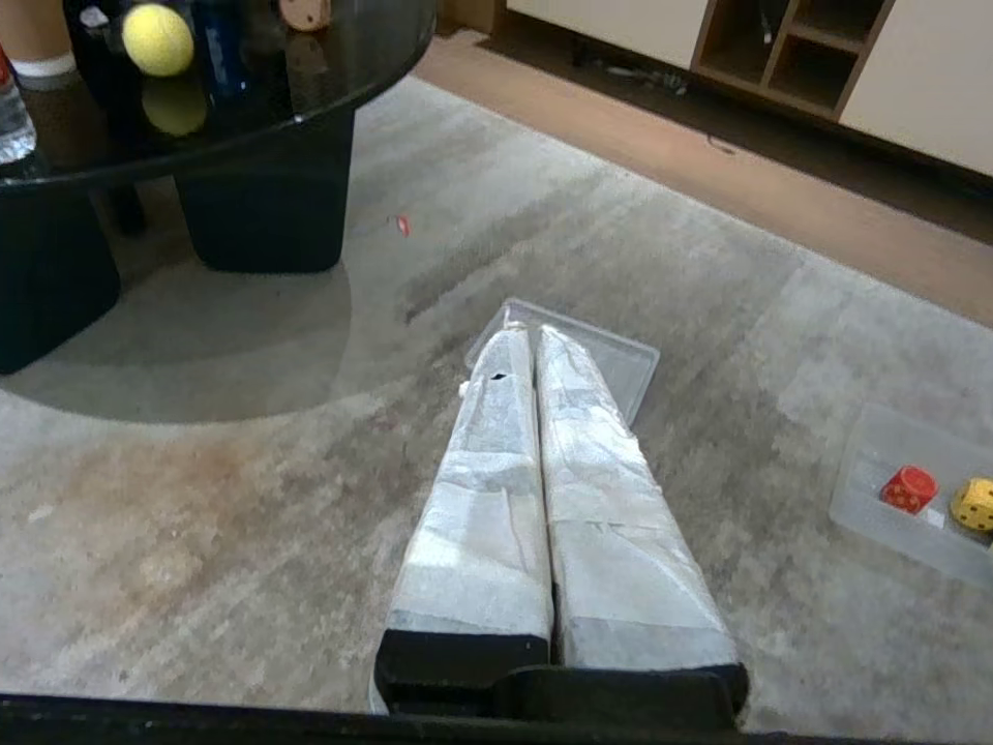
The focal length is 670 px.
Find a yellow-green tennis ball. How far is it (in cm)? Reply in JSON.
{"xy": [156, 32], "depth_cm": 67.6}
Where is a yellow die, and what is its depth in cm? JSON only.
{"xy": [979, 508], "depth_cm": 87.6}
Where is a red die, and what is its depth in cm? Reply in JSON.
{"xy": [909, 489], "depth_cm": 88.1}
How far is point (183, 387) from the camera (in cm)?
99.2
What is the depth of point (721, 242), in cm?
135.0
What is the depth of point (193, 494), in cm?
86.8
